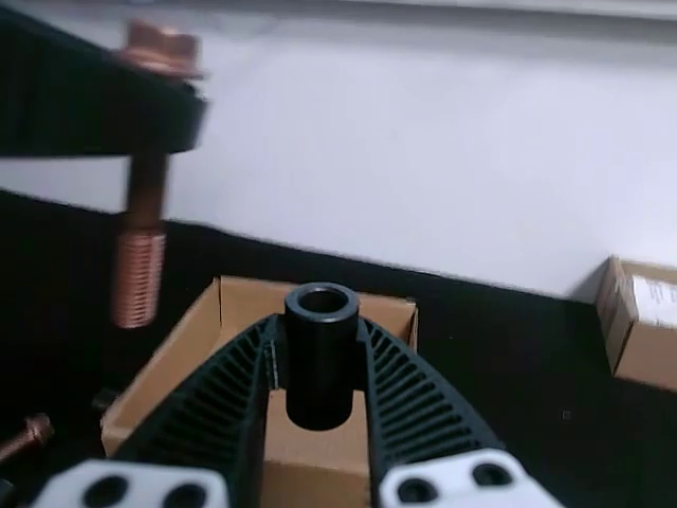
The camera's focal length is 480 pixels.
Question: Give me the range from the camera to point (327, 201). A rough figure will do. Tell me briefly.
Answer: Depth: 51 centimeters.

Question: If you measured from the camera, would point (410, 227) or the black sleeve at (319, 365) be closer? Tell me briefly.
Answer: The black sleeve at (319, 365) is nearer the lens.

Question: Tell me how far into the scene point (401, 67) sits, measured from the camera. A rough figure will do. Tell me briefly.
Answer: About 43 centimeters from the camera.

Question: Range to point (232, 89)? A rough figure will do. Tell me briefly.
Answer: 48 centimeters from the camera.

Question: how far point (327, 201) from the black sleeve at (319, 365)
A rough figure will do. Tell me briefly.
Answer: Just about 39 centimeters.

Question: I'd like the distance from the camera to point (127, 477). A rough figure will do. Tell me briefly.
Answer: Somewhere near 7 centimeters.

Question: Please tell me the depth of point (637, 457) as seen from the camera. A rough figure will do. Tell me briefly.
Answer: About 29 centimeters from the camera.

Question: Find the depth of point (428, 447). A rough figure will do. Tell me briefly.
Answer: Roughly 8 centimeters from the viewpoint.

